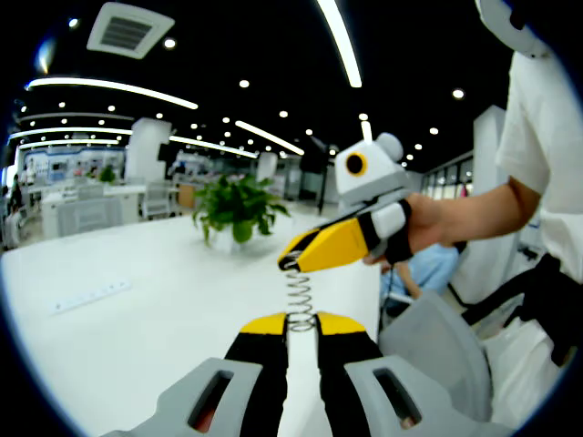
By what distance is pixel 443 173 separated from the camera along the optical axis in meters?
4.16

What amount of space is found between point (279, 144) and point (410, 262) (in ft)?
18.95

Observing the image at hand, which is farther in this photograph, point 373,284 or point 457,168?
point 457,168

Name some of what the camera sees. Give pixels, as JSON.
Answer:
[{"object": "person", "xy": [547, 155]}]

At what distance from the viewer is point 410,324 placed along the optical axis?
285mm

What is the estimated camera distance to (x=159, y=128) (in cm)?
393.8

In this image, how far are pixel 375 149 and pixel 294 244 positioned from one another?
0.14 meters

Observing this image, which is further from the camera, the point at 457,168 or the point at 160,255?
the point at 457,168

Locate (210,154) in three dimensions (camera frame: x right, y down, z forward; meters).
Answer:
(-2.832, -2.244, 5.603)

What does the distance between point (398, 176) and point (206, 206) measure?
0.67m

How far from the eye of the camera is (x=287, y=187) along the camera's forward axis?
5476mm

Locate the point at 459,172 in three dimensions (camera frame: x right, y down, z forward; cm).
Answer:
(383.9, -119.1, 326.4)

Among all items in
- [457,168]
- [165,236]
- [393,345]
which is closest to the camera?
[393,345]

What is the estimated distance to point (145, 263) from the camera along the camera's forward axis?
1.535 feet

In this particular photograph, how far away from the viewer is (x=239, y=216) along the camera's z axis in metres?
0.63

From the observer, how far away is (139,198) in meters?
2.18

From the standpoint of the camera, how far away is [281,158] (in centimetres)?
611.9
